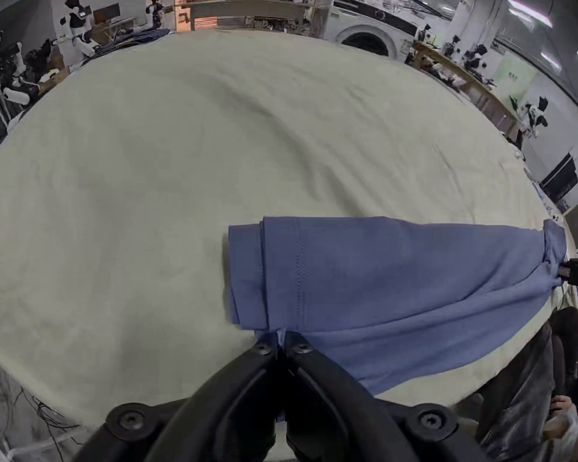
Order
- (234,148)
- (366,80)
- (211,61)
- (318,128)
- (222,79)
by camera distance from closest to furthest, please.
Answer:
(234,148) < (318,128) < (222,79) < (211,61) < (366,80)

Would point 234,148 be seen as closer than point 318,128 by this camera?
Yes

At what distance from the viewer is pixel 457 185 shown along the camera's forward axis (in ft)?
0.71

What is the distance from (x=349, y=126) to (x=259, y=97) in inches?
4.37

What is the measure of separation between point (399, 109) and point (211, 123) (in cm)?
30.6

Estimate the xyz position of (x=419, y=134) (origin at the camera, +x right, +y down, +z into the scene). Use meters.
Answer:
(0.195, -0.145, 0.257)

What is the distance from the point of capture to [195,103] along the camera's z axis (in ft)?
0.65

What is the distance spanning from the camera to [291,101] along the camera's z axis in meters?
0.23

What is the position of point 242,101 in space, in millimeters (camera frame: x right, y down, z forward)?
(-51, -151, 211)

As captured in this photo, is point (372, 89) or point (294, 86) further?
point (372, 89)

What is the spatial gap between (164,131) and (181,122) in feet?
0.07

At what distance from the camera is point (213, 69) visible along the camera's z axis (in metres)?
0.26

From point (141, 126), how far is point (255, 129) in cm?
12.4

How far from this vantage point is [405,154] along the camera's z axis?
21.6 cm

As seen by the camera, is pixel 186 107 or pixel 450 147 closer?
pixel 186 107

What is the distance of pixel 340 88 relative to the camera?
0.28m

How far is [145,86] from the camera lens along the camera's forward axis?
0.715 ft

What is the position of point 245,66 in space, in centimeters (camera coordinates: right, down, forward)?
(-6.7, -27.4, 27.8)

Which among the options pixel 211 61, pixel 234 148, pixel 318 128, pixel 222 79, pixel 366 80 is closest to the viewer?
pixel 234 148

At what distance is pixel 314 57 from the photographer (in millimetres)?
366

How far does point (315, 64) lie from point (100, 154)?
1.318 feet

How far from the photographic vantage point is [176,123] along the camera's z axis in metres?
0.18

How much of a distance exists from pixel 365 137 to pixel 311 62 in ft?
0.89
